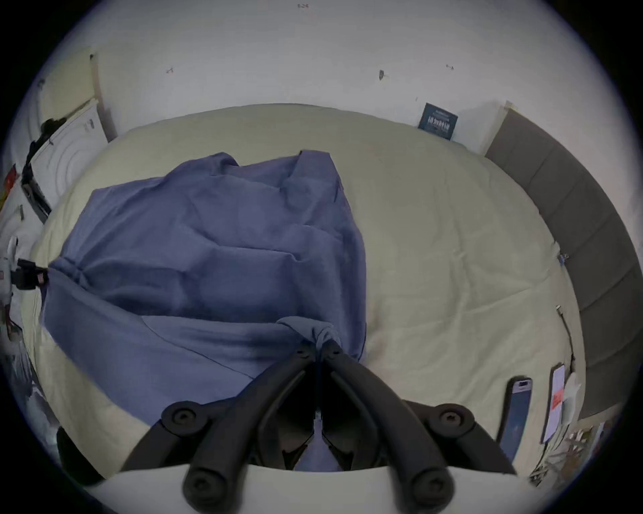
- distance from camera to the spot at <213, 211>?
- around 209 millimeters
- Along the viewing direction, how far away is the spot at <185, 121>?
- around 500 millimeters
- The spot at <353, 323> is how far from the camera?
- around 166 millimeters
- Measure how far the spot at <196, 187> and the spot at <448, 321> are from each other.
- around 362 millimeters
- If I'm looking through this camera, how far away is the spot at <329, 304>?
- around 166 millimeters
